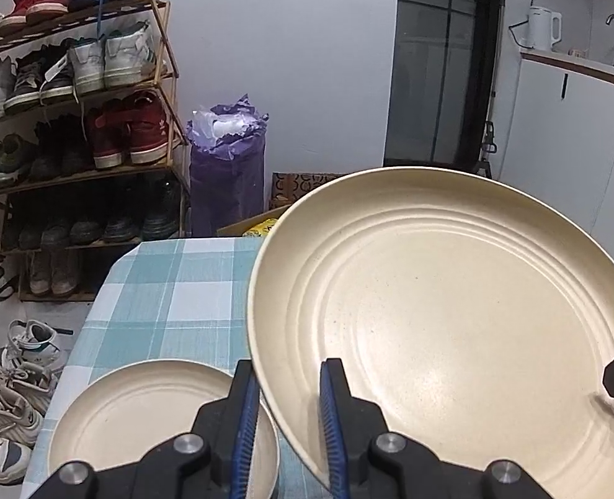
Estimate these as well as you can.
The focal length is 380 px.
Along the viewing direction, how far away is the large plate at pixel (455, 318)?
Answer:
approx. 6.2 in
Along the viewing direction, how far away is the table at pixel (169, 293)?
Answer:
approx. 18.1 in
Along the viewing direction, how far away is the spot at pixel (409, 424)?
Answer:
approx. 4.9 in
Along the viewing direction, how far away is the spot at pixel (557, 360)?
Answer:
approx. 5.5 in
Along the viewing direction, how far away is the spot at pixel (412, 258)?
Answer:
approx. 7.1 in
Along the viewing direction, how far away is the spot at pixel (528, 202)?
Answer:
approx. 7.6 in
